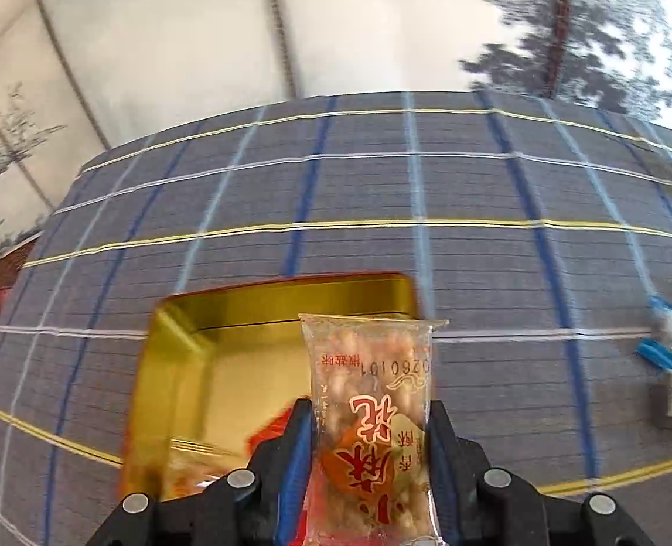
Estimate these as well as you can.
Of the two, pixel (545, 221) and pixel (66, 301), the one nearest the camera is pixel (545, 221).
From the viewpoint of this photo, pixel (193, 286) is 29.9 centimeters away.
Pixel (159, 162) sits 46.3 centimeters from the camera.
